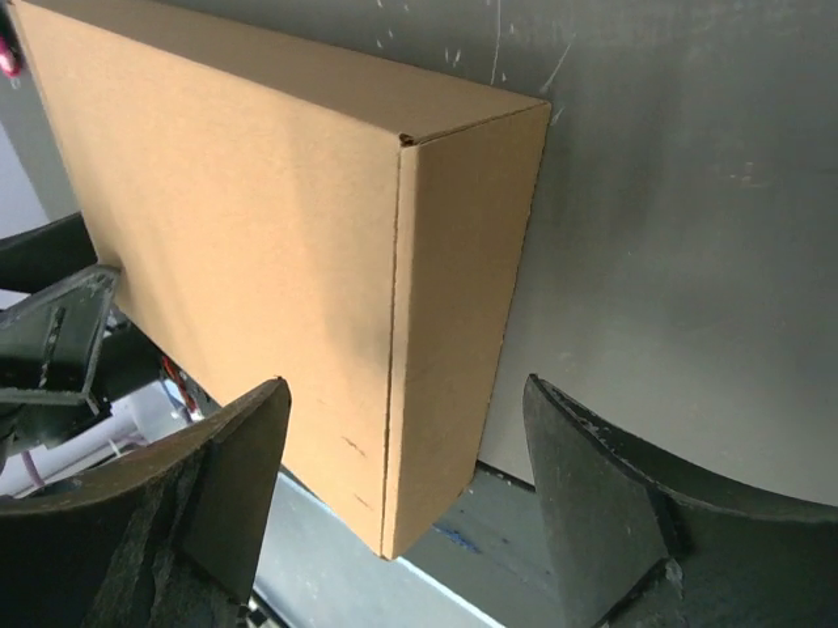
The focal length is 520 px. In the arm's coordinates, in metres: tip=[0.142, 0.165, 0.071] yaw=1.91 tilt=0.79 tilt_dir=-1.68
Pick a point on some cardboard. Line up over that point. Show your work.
Cardboard: pixel (309, 208)
Where the gripper would land: (435, 367)
Offset right in the image: about -0.039 m
Offset up in the image: about 0.045 m
Image right, in the arm's axes = (cos(yaw), sin(yaw)) = (cos(1.91), sin(1.91)) = (-0.333, 0.943)
Image up, in the arm's axes = (-sin(yaw), cos(yaw)) = (-0.943, -0.333)
Move = offset right * image right + offset up * image up = -0.039 * (-0.333, 0.943) + 0.045 * (-0.943, -0.333) = (-0.029, -0.052) m
Goal = tip + move = (0.142, 0.165) + (-0.029, -0.052) = (0.113, 0.113) m
Length of the move = sqrt((-0.029)^2 + (-0.052)^2) = 0.060 m
Already lined up (within 0.02 m)? 0.060 >= 0.02, so no
